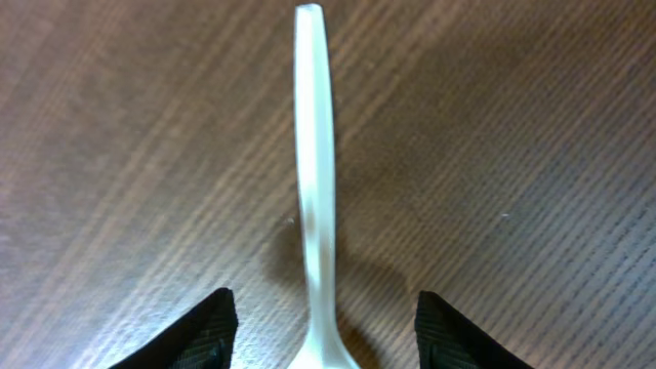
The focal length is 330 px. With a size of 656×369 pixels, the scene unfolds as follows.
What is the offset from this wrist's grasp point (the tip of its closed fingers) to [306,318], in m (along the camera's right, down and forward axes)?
(-0.006, 0.010, 0.016)

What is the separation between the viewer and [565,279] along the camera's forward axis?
9.8 centimetres

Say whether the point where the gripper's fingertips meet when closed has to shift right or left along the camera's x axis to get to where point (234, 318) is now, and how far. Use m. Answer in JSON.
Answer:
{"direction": "left", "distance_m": 0.026}

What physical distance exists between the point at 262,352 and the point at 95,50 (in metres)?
0.122

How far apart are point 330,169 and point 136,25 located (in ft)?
0.282

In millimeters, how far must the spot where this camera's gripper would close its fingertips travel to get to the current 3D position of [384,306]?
23

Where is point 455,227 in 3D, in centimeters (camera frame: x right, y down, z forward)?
(4.0, 1.4, 10.3)

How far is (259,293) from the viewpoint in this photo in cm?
11.3

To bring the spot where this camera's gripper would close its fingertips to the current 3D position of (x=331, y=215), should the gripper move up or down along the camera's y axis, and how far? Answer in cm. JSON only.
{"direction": "up", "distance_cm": 2.4}

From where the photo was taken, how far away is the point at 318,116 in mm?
106

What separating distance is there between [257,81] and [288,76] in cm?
1.1

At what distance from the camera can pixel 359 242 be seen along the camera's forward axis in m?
0.107

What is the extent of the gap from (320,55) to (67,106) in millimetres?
96

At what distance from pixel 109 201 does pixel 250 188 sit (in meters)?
0.055

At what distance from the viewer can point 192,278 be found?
0.383 ft

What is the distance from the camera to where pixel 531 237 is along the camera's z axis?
0.326 ft

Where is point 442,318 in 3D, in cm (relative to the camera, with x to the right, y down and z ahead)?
(2.6, 3.0, 7.4)

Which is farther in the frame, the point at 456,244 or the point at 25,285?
the point at 25,285

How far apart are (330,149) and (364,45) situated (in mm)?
34

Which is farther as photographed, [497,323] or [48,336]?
[48,336]

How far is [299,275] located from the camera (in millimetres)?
110

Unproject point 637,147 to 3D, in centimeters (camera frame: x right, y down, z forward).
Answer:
(8.9, -1.0, 9.4)

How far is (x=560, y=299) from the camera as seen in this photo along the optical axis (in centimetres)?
9.9

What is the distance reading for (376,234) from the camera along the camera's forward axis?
0.106 meters

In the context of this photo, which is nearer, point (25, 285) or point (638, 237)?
point (638, 237)
